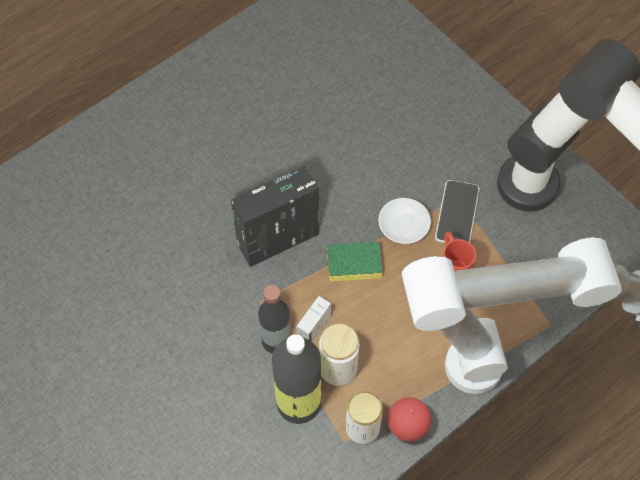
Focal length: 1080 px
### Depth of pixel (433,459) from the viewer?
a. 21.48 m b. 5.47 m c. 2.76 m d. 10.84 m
c

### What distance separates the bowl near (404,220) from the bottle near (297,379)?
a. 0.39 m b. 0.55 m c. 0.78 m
b

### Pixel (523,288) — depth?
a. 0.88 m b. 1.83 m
b

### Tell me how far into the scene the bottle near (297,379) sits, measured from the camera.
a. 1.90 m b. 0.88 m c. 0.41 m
a

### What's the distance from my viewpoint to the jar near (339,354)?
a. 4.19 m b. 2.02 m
b

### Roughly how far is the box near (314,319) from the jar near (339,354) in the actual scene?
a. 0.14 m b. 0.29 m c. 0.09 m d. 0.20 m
a

